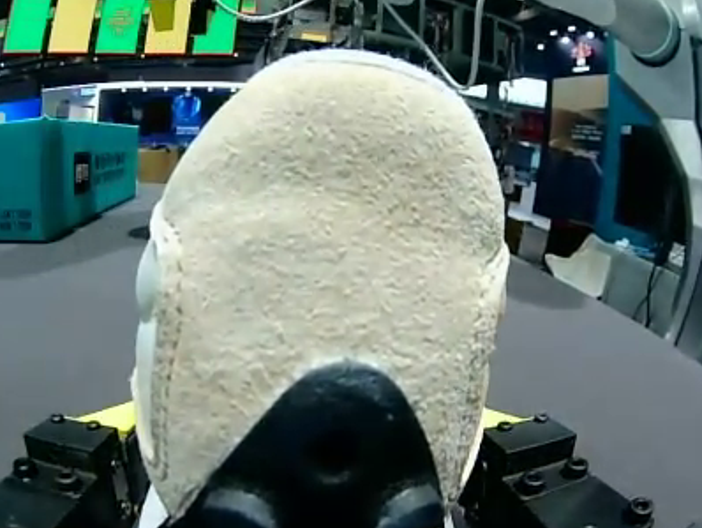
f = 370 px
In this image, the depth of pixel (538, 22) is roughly 3.5 metres.
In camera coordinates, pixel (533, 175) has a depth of 4.4 metres.
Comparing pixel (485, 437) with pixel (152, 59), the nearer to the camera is pixel (485, 437).
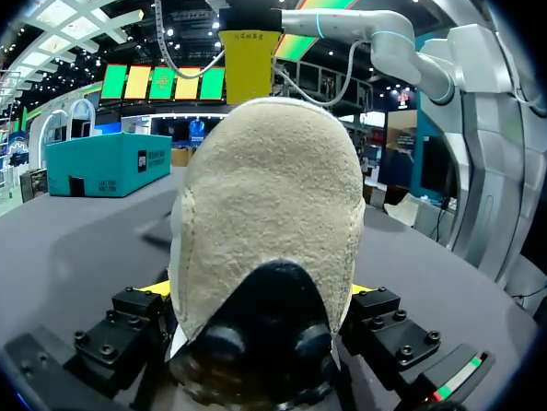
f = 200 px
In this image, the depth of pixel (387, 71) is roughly 0.3 metres.
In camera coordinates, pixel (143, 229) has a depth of 0.2 metres.
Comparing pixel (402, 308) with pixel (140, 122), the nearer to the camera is pixel (402, 308).
